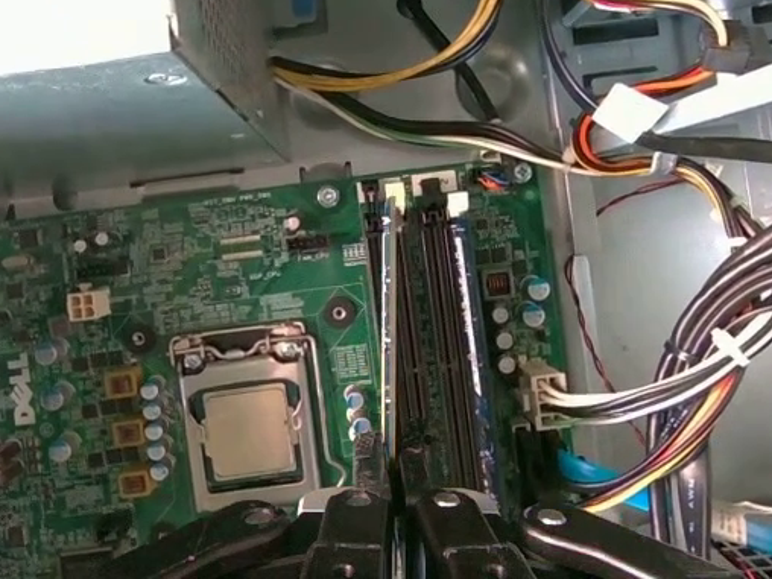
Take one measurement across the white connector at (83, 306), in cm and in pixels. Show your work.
Actual size ≈ 1.4 cm
Opposite edges: (68, 309), (110, 302)
Apparent size = √((110 − 68)² + (309 − 302)²) = 43 px
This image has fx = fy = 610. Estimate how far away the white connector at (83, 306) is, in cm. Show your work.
Depth = focal length × actual size ÷ apparent size = 610 × 1.4 ÷ 43 = 19.9 cm
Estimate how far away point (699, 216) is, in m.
0.240
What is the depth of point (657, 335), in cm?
24.0
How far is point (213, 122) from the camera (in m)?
0.137
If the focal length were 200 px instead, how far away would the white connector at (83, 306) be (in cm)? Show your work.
Depth = focal length × actual size ÷ apparent size = 200 × 1.4 ÷ 43 = 6.5 cm
